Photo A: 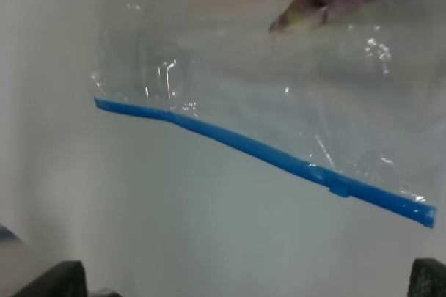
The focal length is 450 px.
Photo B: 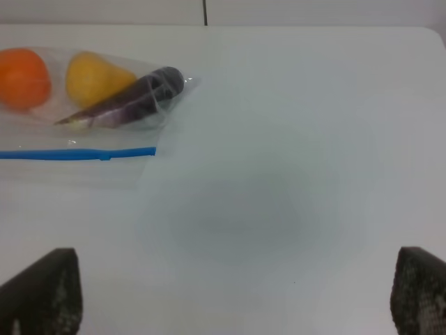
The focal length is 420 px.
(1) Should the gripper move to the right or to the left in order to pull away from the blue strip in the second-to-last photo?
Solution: left
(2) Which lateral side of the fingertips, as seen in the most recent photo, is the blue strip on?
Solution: left
